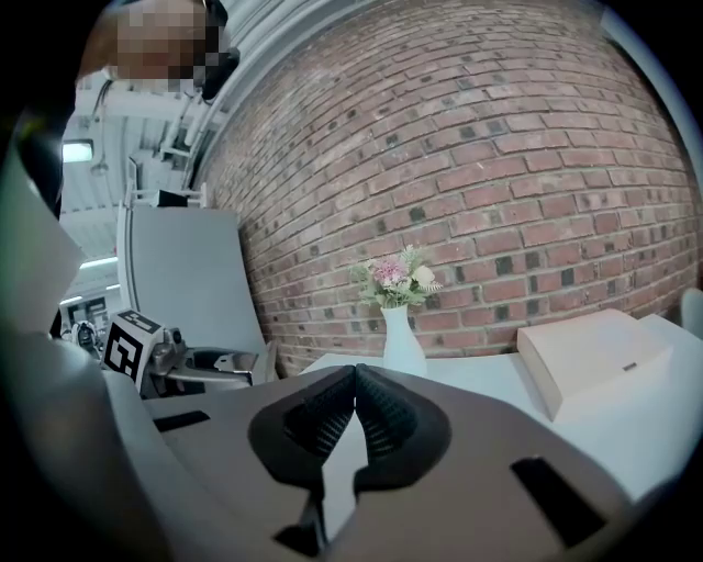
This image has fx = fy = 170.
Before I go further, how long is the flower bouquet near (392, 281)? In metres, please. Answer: 0.160 m
